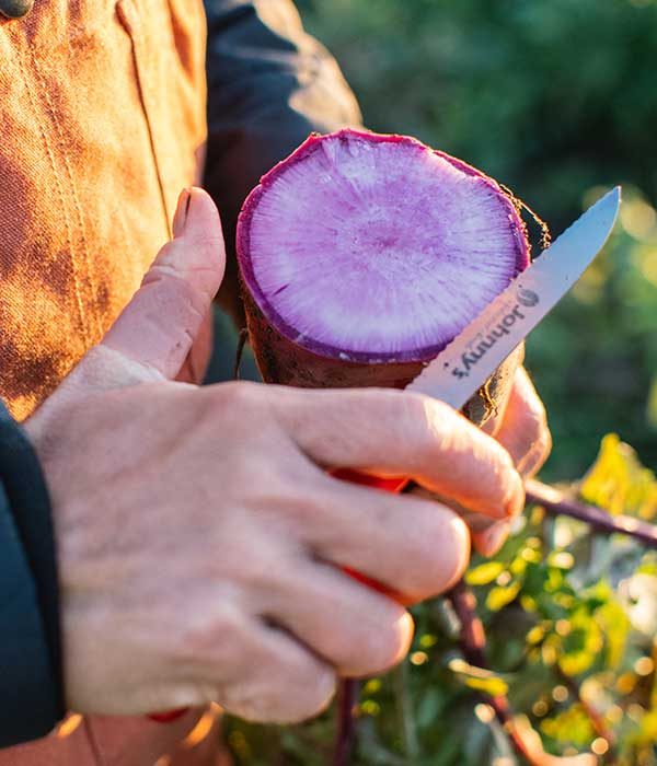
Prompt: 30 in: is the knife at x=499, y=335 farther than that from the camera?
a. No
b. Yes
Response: a

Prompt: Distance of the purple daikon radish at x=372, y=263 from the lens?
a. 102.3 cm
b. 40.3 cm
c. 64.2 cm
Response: b

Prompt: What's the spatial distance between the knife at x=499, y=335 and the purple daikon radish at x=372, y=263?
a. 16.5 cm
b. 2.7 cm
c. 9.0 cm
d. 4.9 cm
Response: d

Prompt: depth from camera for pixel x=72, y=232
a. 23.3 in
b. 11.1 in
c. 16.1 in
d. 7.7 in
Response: c

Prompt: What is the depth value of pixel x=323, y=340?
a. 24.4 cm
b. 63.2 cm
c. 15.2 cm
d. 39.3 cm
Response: d

